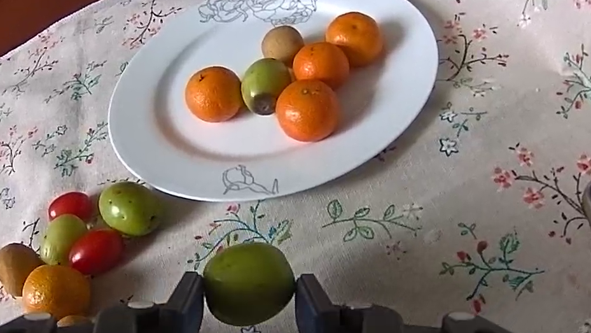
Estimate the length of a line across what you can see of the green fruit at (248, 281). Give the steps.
Actual size ≈ 2.4 cm
Edges: (241, 243), (256, 323)
Size in pixels = √((256 - 241)² + (323 - 243)²) = 81 px
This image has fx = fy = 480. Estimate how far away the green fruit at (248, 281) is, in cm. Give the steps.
Distance = focal length · actual size / size in pixels = 480 · 2.4 / 81 = 14.2 cm
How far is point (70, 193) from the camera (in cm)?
25.9
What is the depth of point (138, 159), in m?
0.26
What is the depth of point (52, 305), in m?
0.20
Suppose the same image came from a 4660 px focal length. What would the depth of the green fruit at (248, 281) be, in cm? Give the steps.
Distance = focal length · actual size / size in pixels = 4660 · 2.4 / 81 = 138.1 cm
